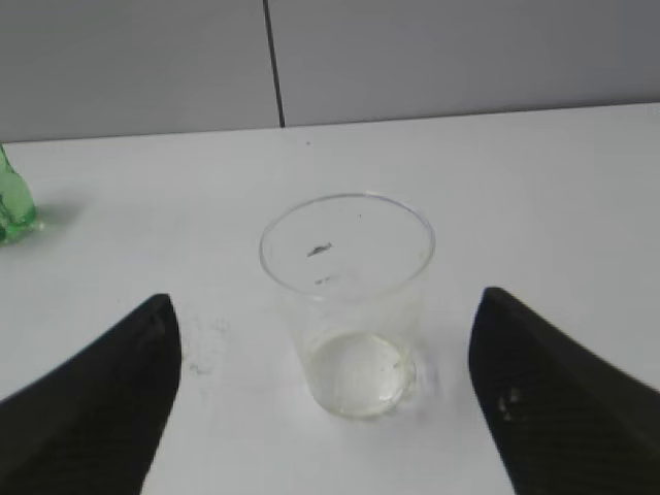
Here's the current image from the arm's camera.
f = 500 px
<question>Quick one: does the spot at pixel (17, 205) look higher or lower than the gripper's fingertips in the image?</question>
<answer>higher</answer>
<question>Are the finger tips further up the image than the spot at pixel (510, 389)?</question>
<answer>yes</answer>
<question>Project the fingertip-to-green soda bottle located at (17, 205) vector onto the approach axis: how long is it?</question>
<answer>~26.4 centimetres</answer>
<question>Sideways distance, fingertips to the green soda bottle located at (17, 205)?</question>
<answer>left 22.9 centimetres</answer>
